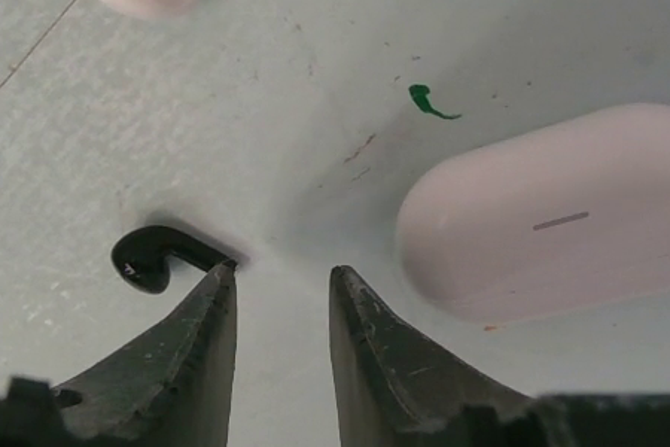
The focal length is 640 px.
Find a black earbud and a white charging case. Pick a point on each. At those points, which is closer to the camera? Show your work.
Black earbud: at (157, 243), depth ≈ 16.2 cm
White charging case: at (585, 213), depth ≈ 11.9 cm
Comparison: 11.9 < 16.2
Closer to the camera: white charging case
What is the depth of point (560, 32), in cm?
12.6
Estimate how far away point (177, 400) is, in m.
0.075
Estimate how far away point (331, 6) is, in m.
0.132
